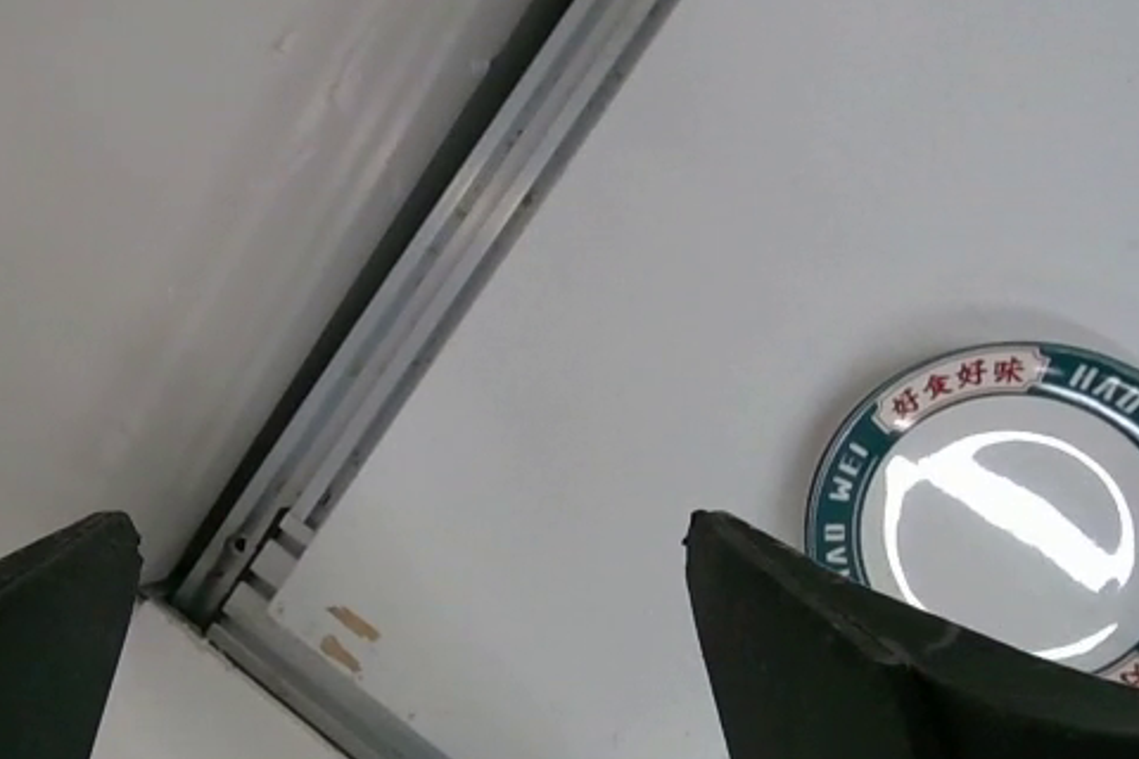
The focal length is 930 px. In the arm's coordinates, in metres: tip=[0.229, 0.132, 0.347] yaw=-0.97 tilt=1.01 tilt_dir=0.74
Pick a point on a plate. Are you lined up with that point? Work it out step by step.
Plate: at (1007, 487)
Where the gripper would land, going straight down: (568, 524)
Gap right in the image ≈ 0.205 m
Gap up in the image ≈ 0.016 m
Image right, in the arm's axes = (cos(yaw), sin(yaw)) = (cos(-0.97), sin(-0.97)) = (0.565, -0.825)
Image up, in the arm's axes = (-sin(yaw), cos(yaw)) = (0.825, 0.565)
Move = gap right * image right + gap up * image up = 0.205 * (0.565, -0.825) + 0.016 * (0.825, 0.565) = (0.129, -0.160) m
New position = tip + move = (0.229, 0.132) + (0.129, -0.160) = (0.358, -0.028) m
Distance to move = sqrt(0.129^2 + (-0.160)^2) = 0.206 m
Lined up (within 0.02 m)? 0.206 >= 0.02, so no
